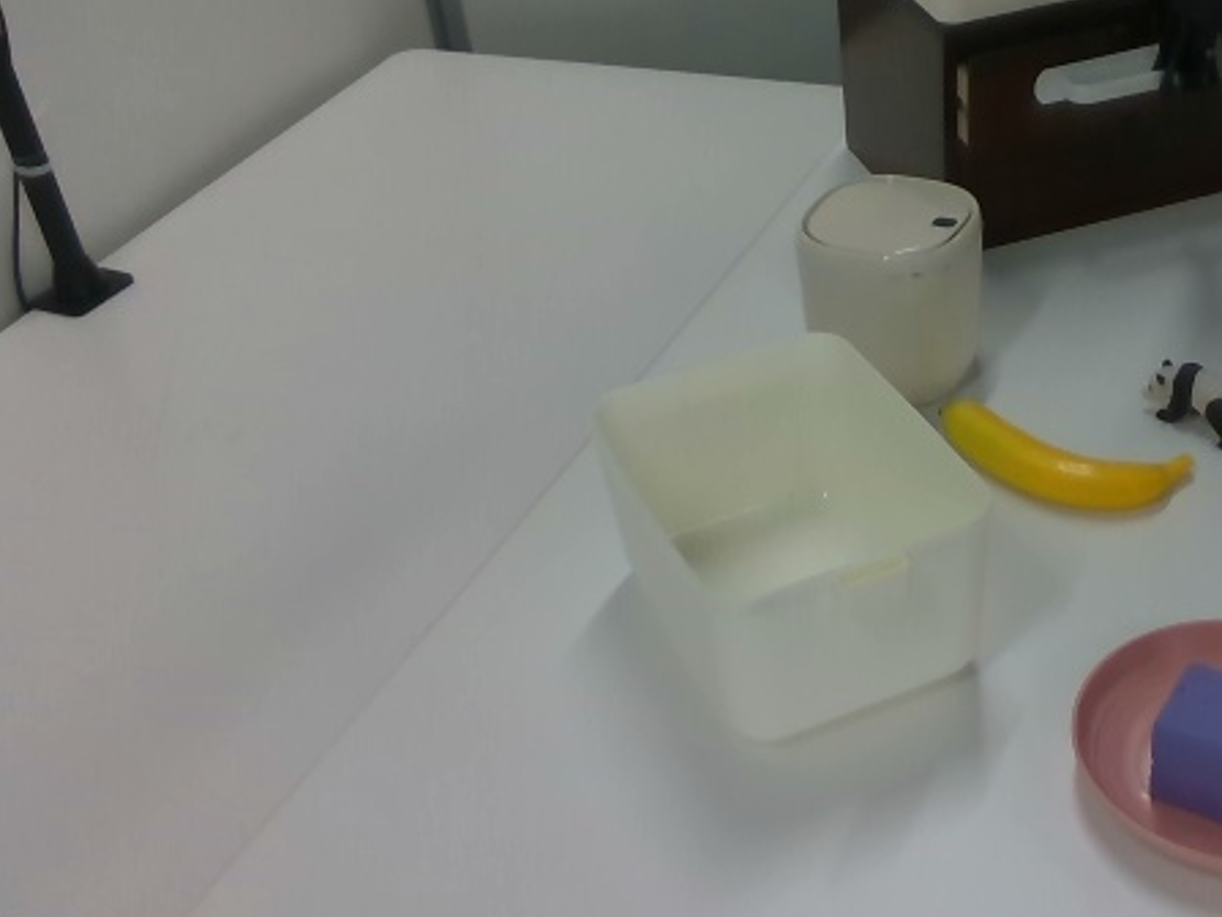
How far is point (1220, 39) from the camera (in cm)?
125.9
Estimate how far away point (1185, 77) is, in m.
1.31
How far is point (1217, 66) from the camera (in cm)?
126.4
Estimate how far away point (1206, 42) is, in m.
1.26
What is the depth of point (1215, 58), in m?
1.26
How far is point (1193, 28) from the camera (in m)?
1.27
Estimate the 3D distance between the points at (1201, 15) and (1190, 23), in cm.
3.5
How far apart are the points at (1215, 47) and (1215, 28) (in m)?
0.02
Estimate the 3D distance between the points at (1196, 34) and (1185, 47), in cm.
2.9
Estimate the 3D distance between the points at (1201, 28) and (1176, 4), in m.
0.04
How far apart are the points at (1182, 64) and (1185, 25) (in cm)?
5.4
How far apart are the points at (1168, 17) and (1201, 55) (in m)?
0.04
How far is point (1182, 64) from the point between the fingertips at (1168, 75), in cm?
5.4
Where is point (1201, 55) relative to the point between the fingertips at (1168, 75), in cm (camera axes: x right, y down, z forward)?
1.5, -0.2, -5.5
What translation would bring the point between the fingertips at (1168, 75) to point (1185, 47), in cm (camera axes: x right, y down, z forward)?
-0.2, -0.4, -7.3
